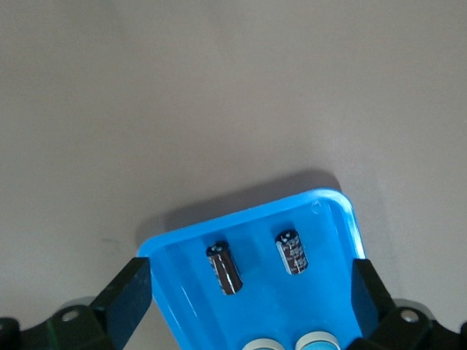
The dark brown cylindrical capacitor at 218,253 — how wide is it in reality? Approximately 2.5 cm.
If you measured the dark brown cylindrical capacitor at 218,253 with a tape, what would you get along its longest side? Approximately 6.6 cm.
